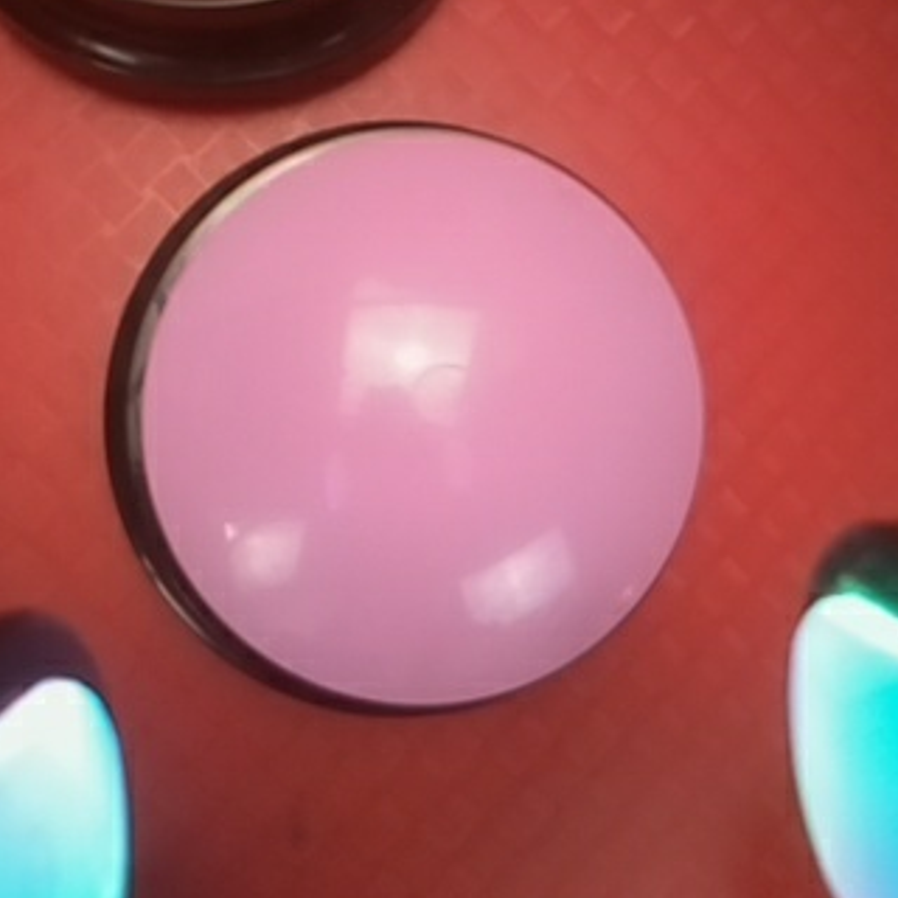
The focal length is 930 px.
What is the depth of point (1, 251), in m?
0.13
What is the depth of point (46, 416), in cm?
12.7
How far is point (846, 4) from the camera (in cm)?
15.9
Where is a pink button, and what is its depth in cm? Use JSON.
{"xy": [413, 391], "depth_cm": 10.7}
